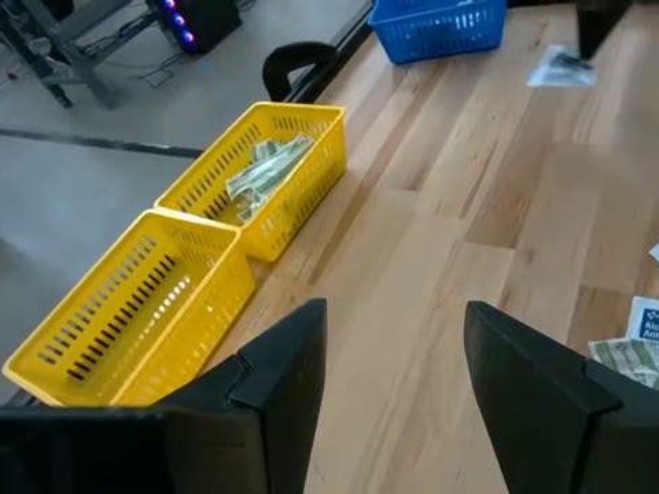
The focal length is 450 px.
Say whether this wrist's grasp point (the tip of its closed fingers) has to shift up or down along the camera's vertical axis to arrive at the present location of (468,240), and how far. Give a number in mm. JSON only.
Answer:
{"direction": "up", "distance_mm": 25}

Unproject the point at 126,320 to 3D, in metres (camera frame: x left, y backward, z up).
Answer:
(0.164, -0.372, -0.060)

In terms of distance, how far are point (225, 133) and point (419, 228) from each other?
0.688ft

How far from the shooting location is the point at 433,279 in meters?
0.314

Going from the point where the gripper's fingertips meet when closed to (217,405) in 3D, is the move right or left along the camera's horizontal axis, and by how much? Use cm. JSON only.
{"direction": "left", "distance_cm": 3.2}

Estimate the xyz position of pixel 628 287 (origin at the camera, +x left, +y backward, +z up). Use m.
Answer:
(-0.182, -0.258, -0.025)

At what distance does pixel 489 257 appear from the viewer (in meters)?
0.309

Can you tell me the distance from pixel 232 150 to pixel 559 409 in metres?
0.413

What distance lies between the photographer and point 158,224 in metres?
0.380

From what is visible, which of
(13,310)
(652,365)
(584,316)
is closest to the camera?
(652,365)

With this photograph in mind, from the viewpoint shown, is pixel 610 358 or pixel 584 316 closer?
pixel 610 358

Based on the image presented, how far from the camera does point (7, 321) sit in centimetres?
193.6

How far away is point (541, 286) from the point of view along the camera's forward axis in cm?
28.0

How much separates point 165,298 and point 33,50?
145.70 inches

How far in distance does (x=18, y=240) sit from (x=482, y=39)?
8.457 feet

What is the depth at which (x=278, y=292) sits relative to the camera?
13.96 inches

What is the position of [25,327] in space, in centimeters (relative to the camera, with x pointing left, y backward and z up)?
(122.8, -187.1, -32.6)

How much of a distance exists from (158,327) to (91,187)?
2.474 metres

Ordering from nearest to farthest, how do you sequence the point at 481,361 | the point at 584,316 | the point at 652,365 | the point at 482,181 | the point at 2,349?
the point at 481,361 → the point at 652,365 → the point at 584,316 → the point at 482,181 → the point at 2,349

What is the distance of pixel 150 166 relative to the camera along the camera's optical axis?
8.071 feet

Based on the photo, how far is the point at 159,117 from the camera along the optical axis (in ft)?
9.411

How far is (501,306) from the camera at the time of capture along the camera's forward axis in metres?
0.280

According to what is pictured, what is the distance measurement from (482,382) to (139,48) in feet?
14.221

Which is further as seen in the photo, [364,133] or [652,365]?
[364,133]

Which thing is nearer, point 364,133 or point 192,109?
point 364,133

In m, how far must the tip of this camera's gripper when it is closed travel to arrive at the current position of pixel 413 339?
0.187

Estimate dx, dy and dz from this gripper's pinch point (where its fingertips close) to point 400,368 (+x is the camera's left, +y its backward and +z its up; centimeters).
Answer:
(-2.7, -16.8, -5.6)
